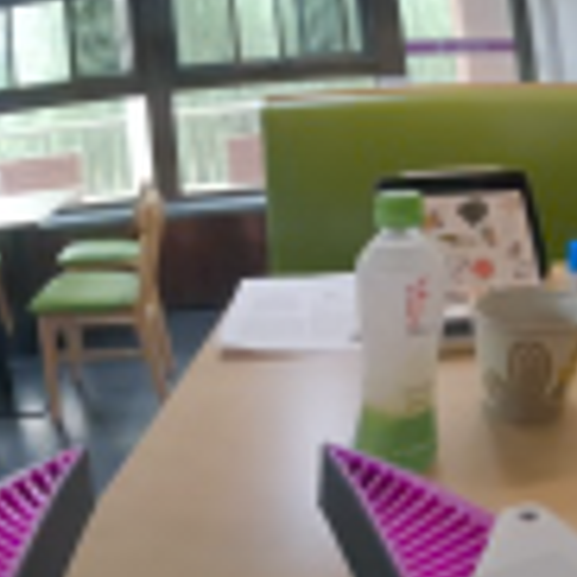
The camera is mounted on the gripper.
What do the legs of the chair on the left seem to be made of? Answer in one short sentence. They seem to be made of wood.
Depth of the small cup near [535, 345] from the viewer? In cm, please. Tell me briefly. About 39 centimeters.
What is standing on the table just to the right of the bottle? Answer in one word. Cup
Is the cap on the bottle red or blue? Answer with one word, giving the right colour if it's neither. Green
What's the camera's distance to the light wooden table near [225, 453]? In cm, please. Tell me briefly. About 42 centimeters from the camera.
